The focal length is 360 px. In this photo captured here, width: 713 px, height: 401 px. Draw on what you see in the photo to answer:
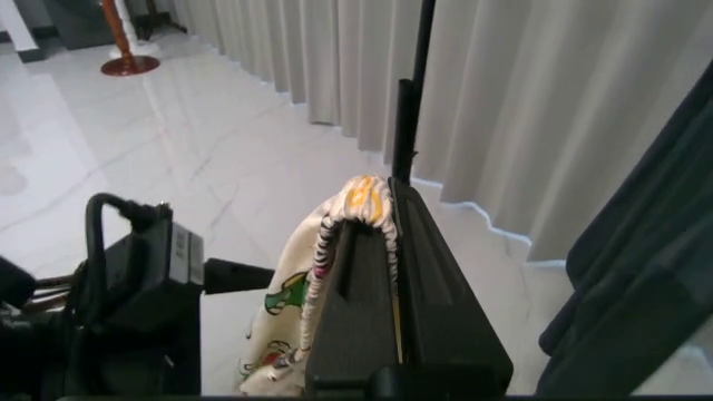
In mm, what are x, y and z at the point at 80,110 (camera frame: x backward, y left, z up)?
(-2109, 1615, 529)

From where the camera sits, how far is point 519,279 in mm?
1216

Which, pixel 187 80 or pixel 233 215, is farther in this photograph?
pixel 187 80

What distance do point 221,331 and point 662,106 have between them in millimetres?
1327

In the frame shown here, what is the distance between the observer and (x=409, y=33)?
1.353m

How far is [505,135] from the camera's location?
1246 mm

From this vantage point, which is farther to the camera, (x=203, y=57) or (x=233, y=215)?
(x=203, y=57)

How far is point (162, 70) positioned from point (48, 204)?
1.437m

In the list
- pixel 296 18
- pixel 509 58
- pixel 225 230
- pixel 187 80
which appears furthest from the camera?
pixel 187 80

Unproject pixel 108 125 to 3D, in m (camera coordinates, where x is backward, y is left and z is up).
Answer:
(-1.989, 1.365, 0.417)

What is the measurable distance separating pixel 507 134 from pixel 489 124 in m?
0.075

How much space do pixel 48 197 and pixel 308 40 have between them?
4.501ft

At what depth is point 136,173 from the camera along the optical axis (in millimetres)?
1659

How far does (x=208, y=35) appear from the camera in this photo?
287.0 centimetres

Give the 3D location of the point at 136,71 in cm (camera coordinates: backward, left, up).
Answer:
(-252.2, 153.3, 90.7)

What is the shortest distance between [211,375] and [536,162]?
46.46 inches

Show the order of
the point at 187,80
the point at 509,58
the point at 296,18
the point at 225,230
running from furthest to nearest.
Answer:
the point at 187,80
the point at 296,18
the point at 225,230
the point at 509,58

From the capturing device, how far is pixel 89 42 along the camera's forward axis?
2.801 meters

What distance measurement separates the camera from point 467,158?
1378 millimetres

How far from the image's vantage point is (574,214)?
1.142 m

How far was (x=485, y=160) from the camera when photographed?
1358mm

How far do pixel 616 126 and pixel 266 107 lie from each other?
177.0 cm
